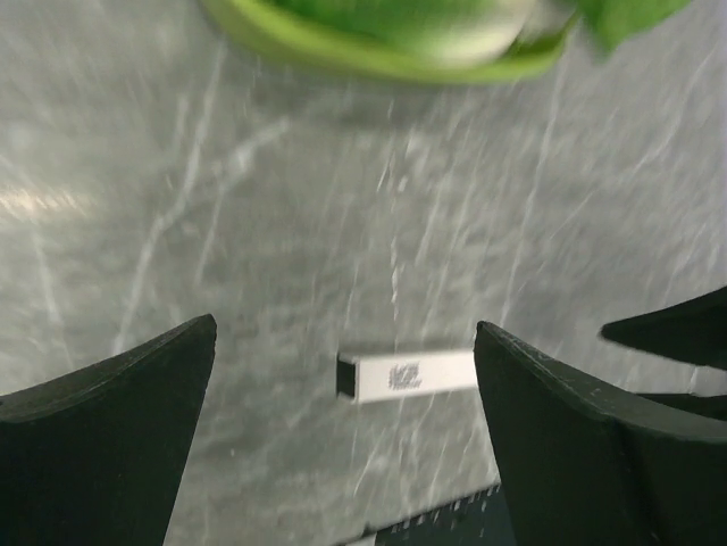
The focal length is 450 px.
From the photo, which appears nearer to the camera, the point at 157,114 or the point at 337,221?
the point at 157,114

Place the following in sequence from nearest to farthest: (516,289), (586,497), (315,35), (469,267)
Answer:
(586,497) < (315,35) < (469,267) < (516,289)

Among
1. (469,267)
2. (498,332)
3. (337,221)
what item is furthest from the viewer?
(469,267)

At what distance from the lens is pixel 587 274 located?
0.462m

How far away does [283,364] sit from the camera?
0.288 m

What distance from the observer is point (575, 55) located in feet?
1.488

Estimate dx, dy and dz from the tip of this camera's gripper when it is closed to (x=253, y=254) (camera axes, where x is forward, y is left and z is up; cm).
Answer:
(12.9, 6.2, 3.1)

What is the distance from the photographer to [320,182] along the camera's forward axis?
0.991ft

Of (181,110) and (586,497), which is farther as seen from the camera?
(181,110)

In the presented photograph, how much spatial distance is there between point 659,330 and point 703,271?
1.396ft

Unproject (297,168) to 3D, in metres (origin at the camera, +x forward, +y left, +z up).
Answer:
(0.293, 0.043, 0.070)

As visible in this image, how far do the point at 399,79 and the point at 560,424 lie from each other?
0.277 metres

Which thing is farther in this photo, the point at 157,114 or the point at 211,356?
the point at 157,114

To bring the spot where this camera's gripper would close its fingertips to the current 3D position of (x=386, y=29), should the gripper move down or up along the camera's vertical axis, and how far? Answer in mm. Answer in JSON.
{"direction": "up", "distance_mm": 136}

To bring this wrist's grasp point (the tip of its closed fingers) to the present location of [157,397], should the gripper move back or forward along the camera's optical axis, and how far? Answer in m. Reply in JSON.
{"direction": "back", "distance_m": 0.042}

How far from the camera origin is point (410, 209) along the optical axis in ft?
1.120

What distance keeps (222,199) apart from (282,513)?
8.03 inches

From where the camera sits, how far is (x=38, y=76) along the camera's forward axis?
0.725 feet

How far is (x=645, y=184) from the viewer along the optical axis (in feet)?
1.722

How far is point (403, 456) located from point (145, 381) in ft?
0.899

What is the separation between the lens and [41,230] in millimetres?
221

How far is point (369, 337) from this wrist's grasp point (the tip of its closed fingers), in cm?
17.5

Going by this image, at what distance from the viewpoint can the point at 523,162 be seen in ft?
1.344

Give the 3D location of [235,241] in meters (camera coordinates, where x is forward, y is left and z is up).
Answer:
(0.272, 0.077, 0.021)

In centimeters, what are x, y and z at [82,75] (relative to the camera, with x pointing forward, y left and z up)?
(23.1, 14.7, 10.5)

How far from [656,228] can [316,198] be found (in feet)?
1.495

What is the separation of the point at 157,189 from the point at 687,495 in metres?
0.260
